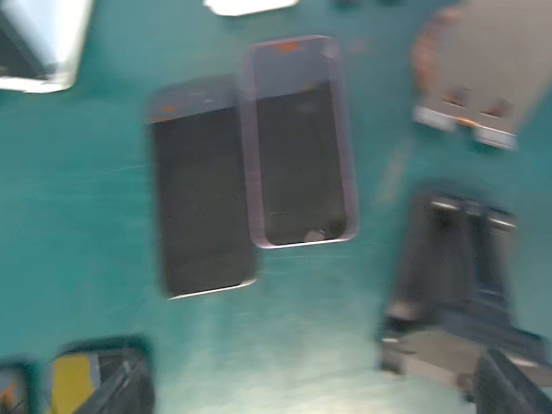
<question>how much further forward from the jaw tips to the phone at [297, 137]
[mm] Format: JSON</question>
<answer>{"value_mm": 199}</answer>
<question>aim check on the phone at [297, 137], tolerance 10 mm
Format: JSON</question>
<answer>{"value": false}</answer>
